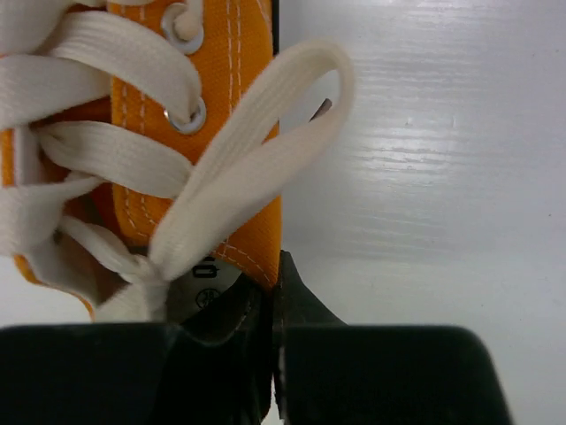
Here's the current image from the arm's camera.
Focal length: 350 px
Ranking the spot at (396,107) and the spot at (133,170) by distance from the camera, which comes out farther?
=> the spot at (396,107)
How far is it from the spot at (133,170) over to the spot at (31,142)? Report lengths in metres.
=> 0.020 m
What's the distance from my viewpoint to the spot at (409,104)? Report lengths in metres.
=> 0.127 m
Quick one: depth of the spot at (336,367)? Report lengths in metres.
=> 0.032 m
When you look at this photo, can you tell me which of the two, the spot at (31,142) or the spot at (363,111), is positioned farther away from the camera that took it?
=> the spot at (363,111)
Is the camera more than 0.48 m away from the spot at (513,405)? Yes or no?
=> no
